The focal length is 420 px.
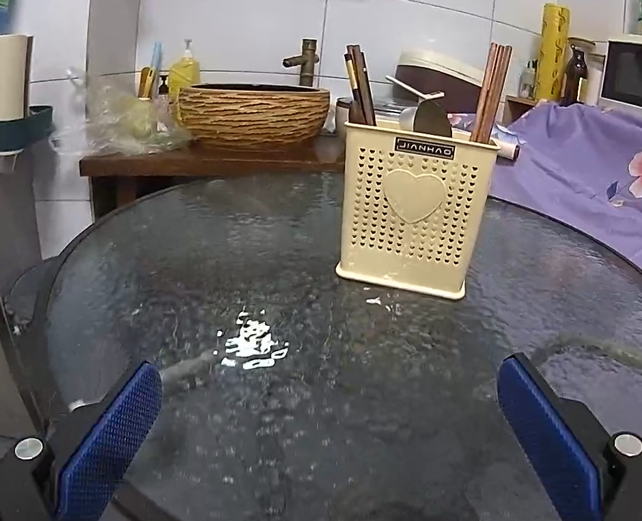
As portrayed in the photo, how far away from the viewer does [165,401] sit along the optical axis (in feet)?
0.834

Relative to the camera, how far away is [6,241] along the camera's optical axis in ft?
2.442

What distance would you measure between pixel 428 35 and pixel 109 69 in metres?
1.000

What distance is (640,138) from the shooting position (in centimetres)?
77.8

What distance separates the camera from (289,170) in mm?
822

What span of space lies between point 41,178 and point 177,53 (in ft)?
1.902

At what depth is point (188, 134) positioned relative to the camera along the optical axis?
92.3 cm

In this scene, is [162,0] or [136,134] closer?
[136,134]

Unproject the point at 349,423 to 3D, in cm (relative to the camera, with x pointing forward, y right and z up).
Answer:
(25.4, 1.8, -10.4)

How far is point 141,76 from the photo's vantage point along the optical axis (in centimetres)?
110.1

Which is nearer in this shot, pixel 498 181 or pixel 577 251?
pixel 577 251

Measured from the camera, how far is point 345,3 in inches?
45.10

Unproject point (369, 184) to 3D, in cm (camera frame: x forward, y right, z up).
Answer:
(38.1, 4.4, 7.0)

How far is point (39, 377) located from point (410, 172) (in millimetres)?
351

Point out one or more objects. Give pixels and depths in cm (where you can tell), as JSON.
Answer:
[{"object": "woven basin", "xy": [254, 115], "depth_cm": 86.1}, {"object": "cream holder", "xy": [418, 217], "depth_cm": 37.9}, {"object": "metal spoon", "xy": [431, 118], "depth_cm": 36.6}, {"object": "round glass table", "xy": [264, 429]}]

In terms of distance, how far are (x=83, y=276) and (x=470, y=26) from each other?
1.400 meters

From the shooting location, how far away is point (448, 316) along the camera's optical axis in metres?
0.375

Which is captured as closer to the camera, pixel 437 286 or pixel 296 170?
pixel 437 286
